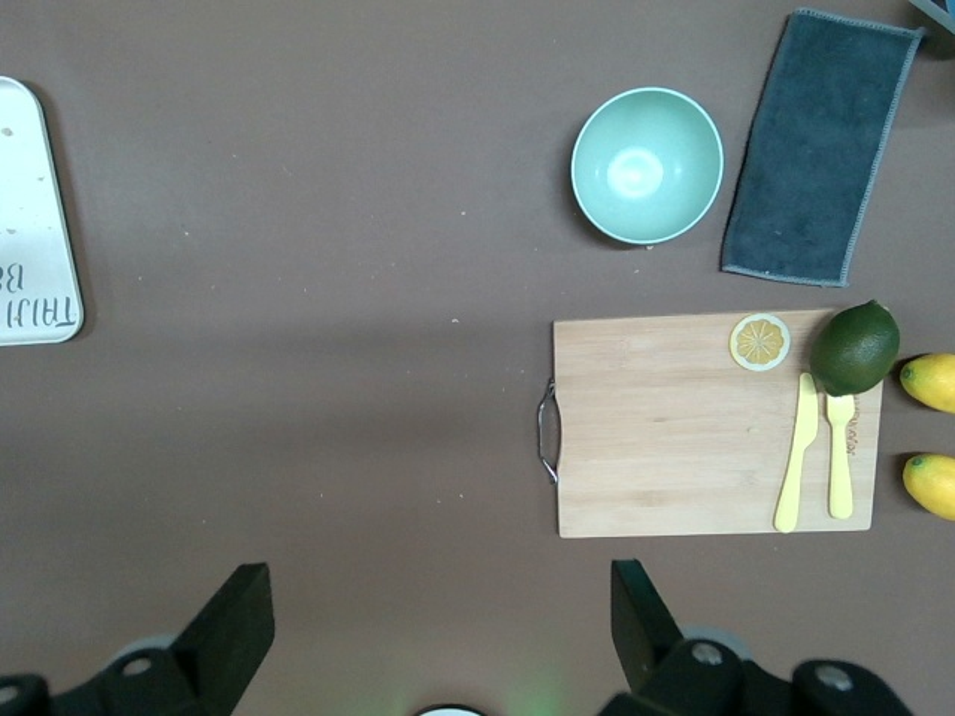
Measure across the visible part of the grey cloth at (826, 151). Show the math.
Physical size ≈ 12.4 cm
Opposite edges: (752, 129), (876, 166)
Size in the image = √((876 - 752)² + (166 - 129)²) = 129 px
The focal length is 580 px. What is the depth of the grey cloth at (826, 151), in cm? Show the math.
Distance from the camera = focal length · physical size / size in the image = 580 · 12.4 / 129 = 55.8 cm
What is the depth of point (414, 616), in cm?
66.4
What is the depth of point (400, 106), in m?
0.557
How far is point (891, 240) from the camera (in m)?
0.561
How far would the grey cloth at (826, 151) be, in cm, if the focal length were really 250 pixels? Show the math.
Distance from the camera = focal length · physical size / size in the image = 250 · 12.4 / 129 = 24.0 cm
